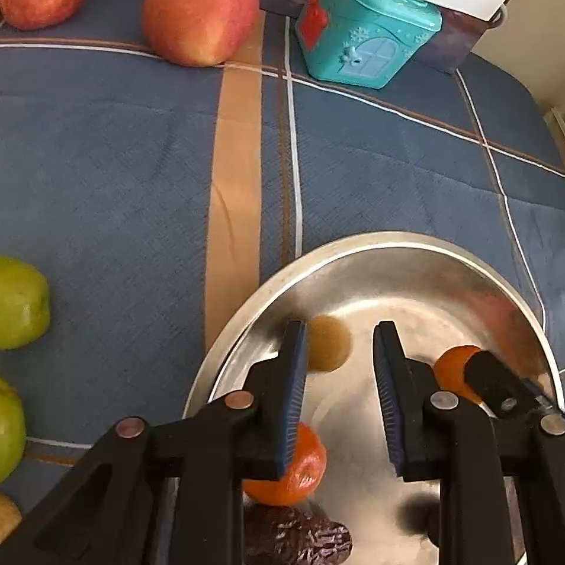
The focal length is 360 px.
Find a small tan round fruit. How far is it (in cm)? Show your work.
Pixel: (328, 337)
Edges: (329, 315), (330, 370)
Apparent size = √((330 − 329)² + (370 − 315)²) = 55 px
Real size ≈ 2.6 cm
Depth = focal length × real size / apparent size = 360 × 2.6 / 55 = 17.0 cm
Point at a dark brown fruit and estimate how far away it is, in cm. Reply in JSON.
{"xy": [289, 543], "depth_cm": 10.0}
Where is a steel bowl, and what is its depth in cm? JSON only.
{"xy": [440, 295], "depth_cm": 20.5}
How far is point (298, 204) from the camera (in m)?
0.187
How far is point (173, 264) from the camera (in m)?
0.150
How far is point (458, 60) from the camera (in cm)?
33.3
